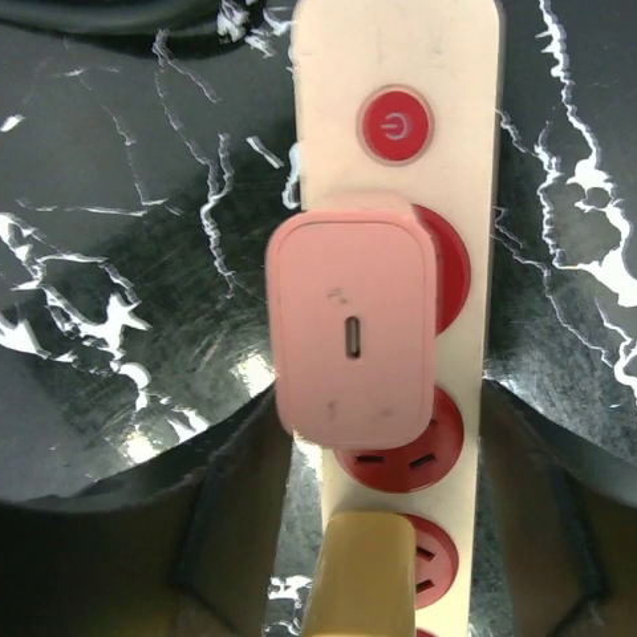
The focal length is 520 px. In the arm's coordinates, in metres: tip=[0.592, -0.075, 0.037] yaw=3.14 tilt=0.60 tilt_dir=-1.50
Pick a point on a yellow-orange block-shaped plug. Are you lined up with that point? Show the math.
Yellow-orange block-shaped plug: pixel (364, 587)
Where the gripper would land if lowered vertically: (389, 366)
Gap right in the picture ~ -0.003 m
Gap up in the picture ~ -0.035 m
Picture right, in the arm's axes = (cos(yaw), sin(yaw)) = (cos(3.14), sin(3.14)) = (-1.000, 0.002)
Picture up, in the arm's axes = (-sin(yaw), cos(yaw)) = (-0.002, -1.000)
Move = gap right * picture right + gap up * picture up = -0.003 * (-1.000, 0.002) + (-0.035) * (-0.002, -1.000) = (0.003, 0.035) m
New position = tip + move = (0.592, -0.075) + (0.003, 0.035) = (0.595, -0.040) m
Distance to move = sqrt(0.003**2 + 0.035**2) = 0.035 m
Lined up (within 0.02 m)? 0.035 >= 0.02, so no
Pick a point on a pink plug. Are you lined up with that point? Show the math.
Pink plug: pixel (352, 262)
Where the gripper would land if lowered vertically: (389, 366)
Gap right in the picture ~ -0.001 m
Gap up in the picture ~ 0.046 m
Picture right, in the arm's axes = (cos(yaw), sin(yaw)) = (cos(3.14), sin(3.14)) = (-1.000, 0.002)
Picture up, in the arm's axes = (-sin(yaw), cos(yaw)) = (-0.002, -1.000)
Move = gap right * picture right + gap up * picture up = -0.001 * (-1.000, 0.002) + 0.046 * (-0.002, -1.000) = (0.001, -0.046) m
New position = tip + move = (0.592, -0.075) + (0.001, -0.046) = (0.593, -0.121) m
Distance to move = sqrt(0.001**2 + (-0.046)**2) = 0.046 m
Lined up (within 0.02 m)? 0.046 >= 0.02, so no
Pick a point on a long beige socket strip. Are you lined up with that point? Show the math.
Long beige socket strip: pixel (354, 47)
Where the gripper would land if lowered vertically: (389, 366)
Gap right in the picture ~ -0.004 m
Gap up in the picture ~ 0.087 m
Picture right, in the arm's axes = (cos(yaw), sin(yaw)) = (cos(3.14), sin(3.14)) = (-1.000, 0.002)
Picture up, in the arm's axes = (-sin(yaw), cos(yaw)) = (-0.002, -1.000)
Move = gap right * picture right + gap up * picture up = -0.004 * (-1.000, 0.002) + 0.087 * (-0.002, -1.000) = (0.004, -0.087) m
New position = tip + move = (0.592, -0.075) + (0.004, -0.087) = (0.596, -0.162) m
Distance to move = sqrt(0.004**2 + (-0.087)**2) = 0.087 m
Lined up (within 0.02 m)? 0.087 >= 0.02, so no
